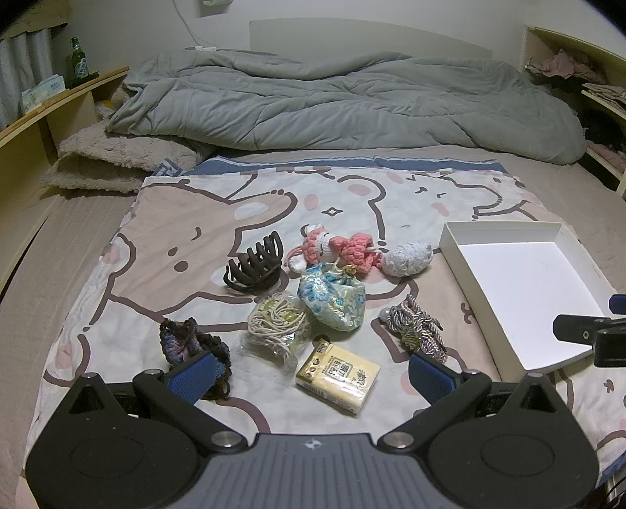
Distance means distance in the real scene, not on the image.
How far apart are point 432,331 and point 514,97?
121.3 cm

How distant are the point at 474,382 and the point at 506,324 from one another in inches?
13.49

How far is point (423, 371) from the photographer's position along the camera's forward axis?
12.2cm

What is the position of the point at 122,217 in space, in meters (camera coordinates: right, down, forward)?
(-0.435, -0.156, 0.553)

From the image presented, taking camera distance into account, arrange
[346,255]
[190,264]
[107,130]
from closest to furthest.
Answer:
[346,255], [190,264], [107,130]

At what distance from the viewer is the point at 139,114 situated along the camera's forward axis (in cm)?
53.0

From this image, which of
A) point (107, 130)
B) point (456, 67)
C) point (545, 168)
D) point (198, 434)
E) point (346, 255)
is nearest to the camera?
point (198, 434)

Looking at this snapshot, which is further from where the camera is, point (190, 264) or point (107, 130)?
point (107, 130)

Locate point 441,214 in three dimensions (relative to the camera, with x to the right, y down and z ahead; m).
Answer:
(0.253, -0.138, 0.518)

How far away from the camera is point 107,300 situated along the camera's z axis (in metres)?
0.374

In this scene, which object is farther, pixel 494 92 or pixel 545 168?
pixel 494 92

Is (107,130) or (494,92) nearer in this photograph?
(107,130)

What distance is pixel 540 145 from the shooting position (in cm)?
75.2

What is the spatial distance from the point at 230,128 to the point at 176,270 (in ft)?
1.465

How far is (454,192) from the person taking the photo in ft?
1.873

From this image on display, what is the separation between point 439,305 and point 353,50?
115.7cm

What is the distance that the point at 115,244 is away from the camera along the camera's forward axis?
42.9 cm

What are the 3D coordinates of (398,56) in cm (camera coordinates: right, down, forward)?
(35.2, -93.4, 88.0)

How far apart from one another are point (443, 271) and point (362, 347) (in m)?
0.193

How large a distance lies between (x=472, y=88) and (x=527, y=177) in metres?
0.488

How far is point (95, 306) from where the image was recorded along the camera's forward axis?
0.359m

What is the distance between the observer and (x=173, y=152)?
63.5cm

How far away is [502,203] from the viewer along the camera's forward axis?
0.549 metres
